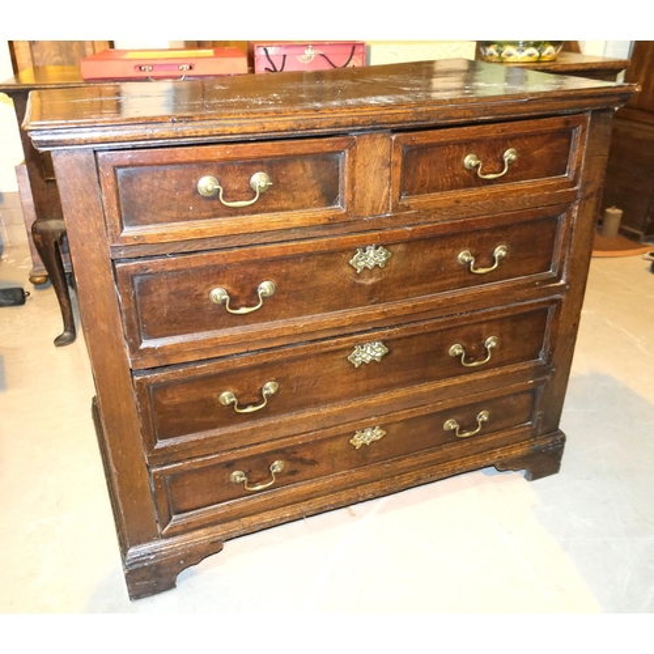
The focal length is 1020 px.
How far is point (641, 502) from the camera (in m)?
2.044
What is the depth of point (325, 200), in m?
1.654
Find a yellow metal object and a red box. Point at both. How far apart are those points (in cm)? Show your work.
Yellow metal object: pixel (217, 190), depth ~ 157.6 cm
Red box: pixel (162, 64), depth ~ 209.1 cm
Gap in the image plane ~ 36.6 cm
Depth gap = 209.1 - 157.6 = 51.5 cm
Straight-line distance = sqrt(gap in the image plane**2 + depth gap**2) = sqrt(36.6**2 + 51.5**2) = 63.2 cm
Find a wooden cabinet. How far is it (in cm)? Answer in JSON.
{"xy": [325, 285], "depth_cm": 172.3}
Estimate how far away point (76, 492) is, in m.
2.062
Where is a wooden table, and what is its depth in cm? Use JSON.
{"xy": [578, 66], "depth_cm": 263.2}
